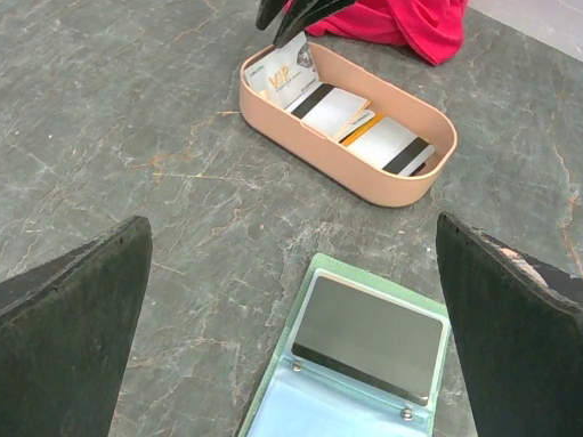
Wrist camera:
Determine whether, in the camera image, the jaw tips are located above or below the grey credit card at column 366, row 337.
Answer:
above
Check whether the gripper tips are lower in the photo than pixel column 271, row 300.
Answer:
no
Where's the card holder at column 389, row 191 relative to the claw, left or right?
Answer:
right
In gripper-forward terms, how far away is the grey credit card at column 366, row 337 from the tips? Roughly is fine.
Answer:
3 cm
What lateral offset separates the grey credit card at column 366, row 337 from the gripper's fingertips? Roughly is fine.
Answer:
right 4 cm
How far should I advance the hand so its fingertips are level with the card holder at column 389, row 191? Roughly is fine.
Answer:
14 cm
